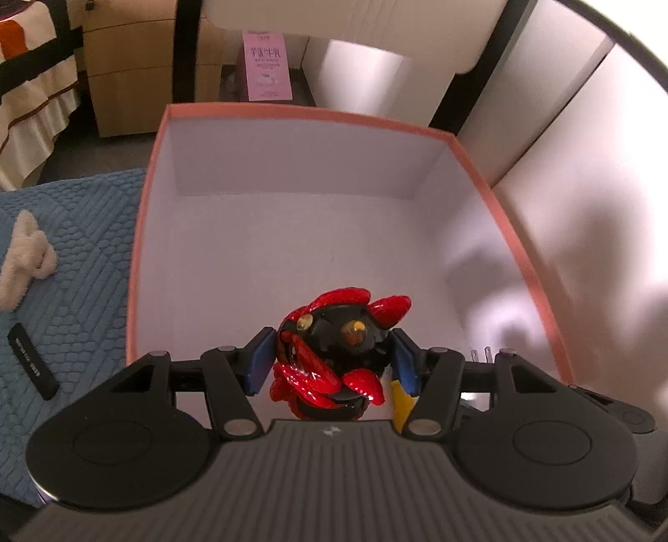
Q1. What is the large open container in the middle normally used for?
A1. It is normally used for holding or storing things.

Q2. Does the camera see the blue blanket @ (84, 258) at a greater distance than the red-and-black figurine @ (337, 354)? (Y/N)
A2. Y

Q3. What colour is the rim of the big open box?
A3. Pinkish orange

Q4. how far away is the spot at (104, 326) from the camera in this shot
I need it in cm.
A4. In this image, the depth of the spot at (104, 326) is roughly 23.3 centimeters.

Q5. Could you check if the box @ (354, 114) is closer to the camera than 71 centimeters? (Y/N)
A5. Y

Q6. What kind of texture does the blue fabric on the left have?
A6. It has a quilted texture with stitched lines running in different directions.

